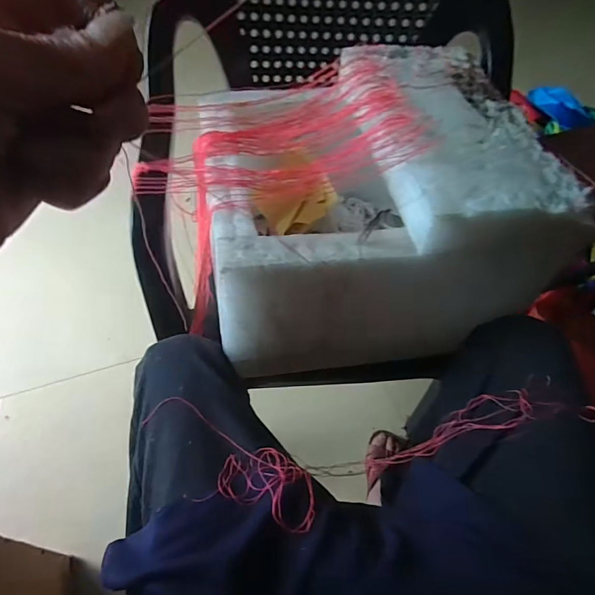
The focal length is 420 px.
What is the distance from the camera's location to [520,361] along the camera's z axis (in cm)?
40.4

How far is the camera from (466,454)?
0.37m

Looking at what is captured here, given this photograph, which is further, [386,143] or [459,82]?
[459,82]

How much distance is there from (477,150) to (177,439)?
14.26 inches

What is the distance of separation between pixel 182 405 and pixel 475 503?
0.838ft

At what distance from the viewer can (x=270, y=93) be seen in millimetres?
525

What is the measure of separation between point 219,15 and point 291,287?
1.190 ft

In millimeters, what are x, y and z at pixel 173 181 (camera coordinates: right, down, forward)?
(-125, -115, 425)

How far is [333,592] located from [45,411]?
0.70 meters

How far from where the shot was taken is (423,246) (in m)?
0.37

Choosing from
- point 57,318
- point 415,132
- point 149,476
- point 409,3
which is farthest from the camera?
point 57,318

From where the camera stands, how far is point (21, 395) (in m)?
0.73

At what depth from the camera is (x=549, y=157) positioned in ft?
1.33

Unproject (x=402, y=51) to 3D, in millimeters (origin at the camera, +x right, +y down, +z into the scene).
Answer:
(124, -291, 538)

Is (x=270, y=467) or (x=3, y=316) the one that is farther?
(x=3, y=316)

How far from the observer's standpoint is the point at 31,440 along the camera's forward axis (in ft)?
2.36

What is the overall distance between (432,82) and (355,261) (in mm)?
237

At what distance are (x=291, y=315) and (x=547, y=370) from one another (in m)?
0.24

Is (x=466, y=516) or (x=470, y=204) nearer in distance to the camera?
(x=466, y=516)

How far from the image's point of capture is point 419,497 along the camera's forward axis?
34.3cm

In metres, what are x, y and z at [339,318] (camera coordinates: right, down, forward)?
(0.042, 0.024, 0.434)

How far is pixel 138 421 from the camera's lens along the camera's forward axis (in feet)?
1.19

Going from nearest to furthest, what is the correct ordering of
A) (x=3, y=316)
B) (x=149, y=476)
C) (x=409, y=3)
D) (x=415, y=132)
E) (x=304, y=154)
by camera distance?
(x=149, y=476) < (x=415, y=132) < (x=304, y=154) < (x=409, y=3) < (x=3, y=316)
